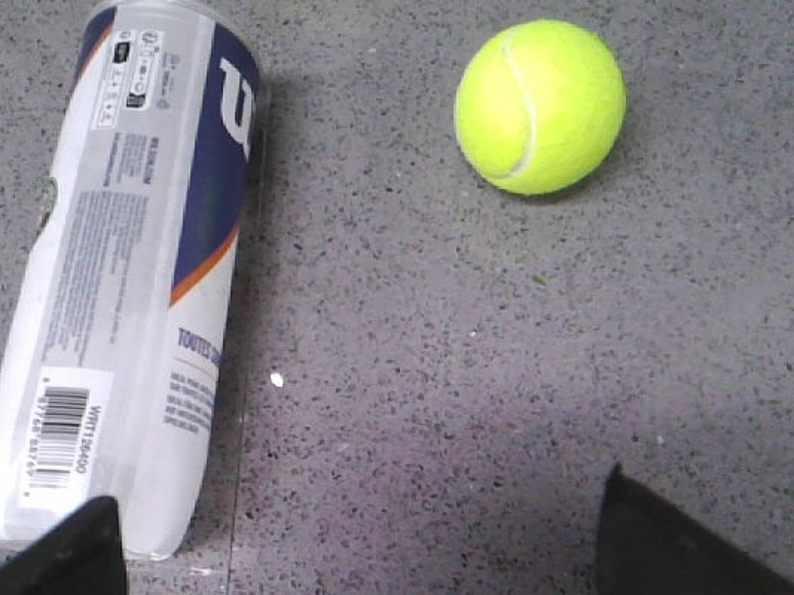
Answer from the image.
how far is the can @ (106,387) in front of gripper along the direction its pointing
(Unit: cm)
11.7

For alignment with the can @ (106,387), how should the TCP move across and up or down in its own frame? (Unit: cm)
8.1 left, then 2.6 down

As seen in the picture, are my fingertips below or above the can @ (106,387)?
below

